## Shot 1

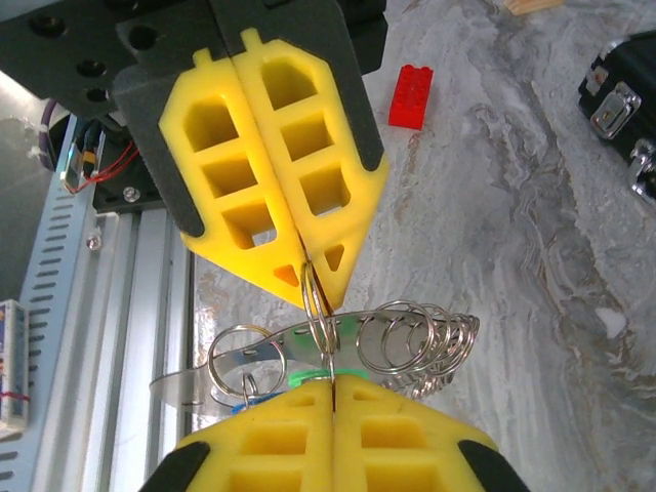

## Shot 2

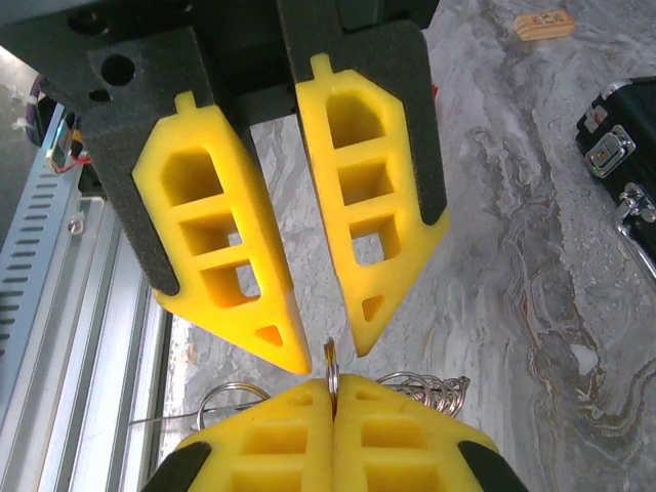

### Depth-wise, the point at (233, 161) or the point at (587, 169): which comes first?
The point at (233, 161)

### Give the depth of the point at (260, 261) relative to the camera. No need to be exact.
0.08 m

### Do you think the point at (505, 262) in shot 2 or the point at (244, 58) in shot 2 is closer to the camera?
The point at (244, 58) in shot 2

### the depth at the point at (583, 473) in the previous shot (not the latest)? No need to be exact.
0.23 m

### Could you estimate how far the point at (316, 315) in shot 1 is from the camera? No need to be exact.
0.10 m

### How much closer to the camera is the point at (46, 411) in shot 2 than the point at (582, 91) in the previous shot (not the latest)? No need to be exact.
0.10 m

